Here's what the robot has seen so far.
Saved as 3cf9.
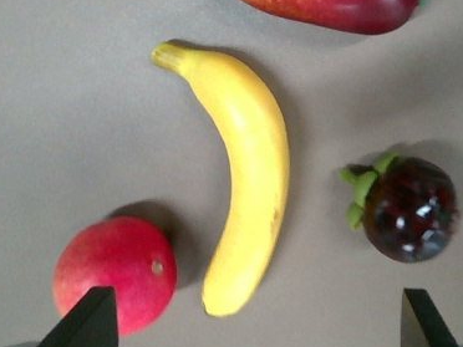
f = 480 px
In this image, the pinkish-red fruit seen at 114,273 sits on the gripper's left.
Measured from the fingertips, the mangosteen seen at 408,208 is 5.2 inches away.
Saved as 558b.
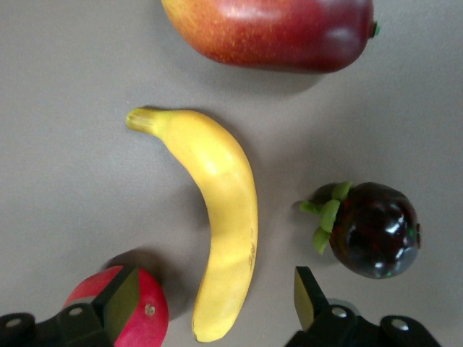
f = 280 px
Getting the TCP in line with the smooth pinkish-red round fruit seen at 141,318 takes 2.1 inches left and 1.4 inches down.
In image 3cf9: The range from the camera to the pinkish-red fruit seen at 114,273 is 11.5 inches.
